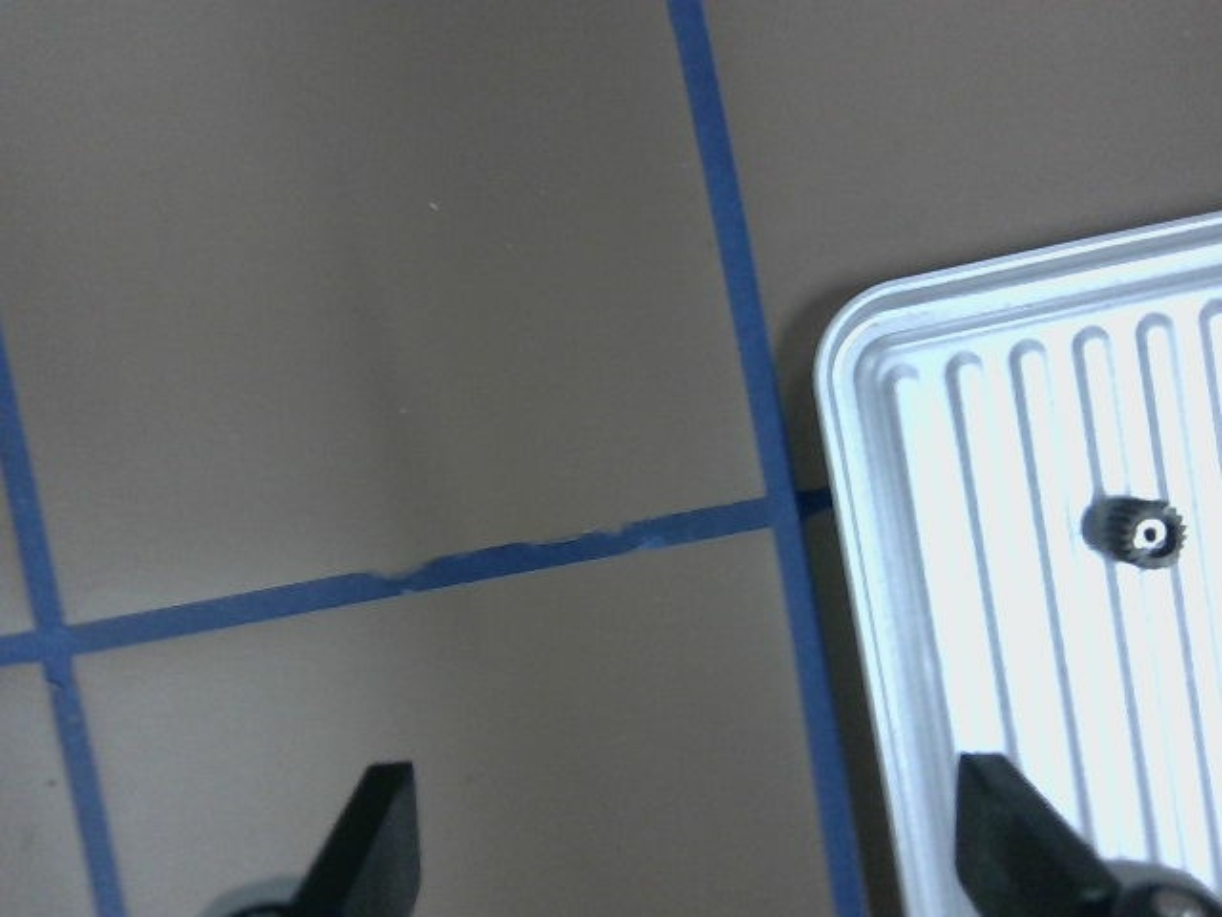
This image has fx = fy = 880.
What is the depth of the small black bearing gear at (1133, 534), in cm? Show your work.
Actual span: about 2.0 cm
Opposite edges: (1130, 563), (1137, 500)
Span in the image = sqrt((1137 - 1130)^2 + (563 - 500)^2) = 63 px
Depth = focal length * actual span / span in the image = 880 * 2.0 / 63 = 27.9 cm
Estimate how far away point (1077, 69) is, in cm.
27.6
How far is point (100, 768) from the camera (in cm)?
28.9
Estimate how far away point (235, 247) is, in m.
0.279
